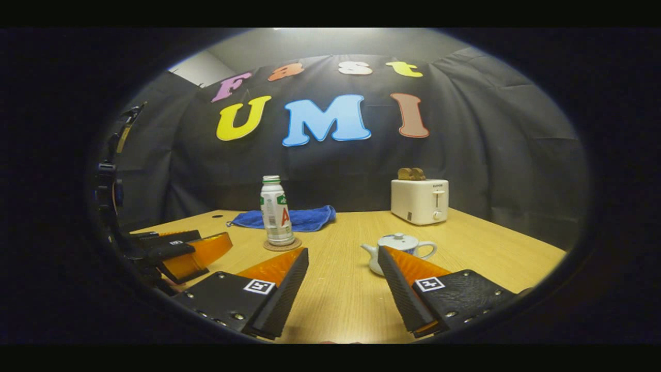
The actual distance between the bottle located at (274, 211) and the teapot located at (400, 245) is close to 246 mm.
Judging by eye, the bottle located at (274, 211) is 308 mm from the camera.
From the lens, the teapot located at (400, 245) is about 190 mm away.
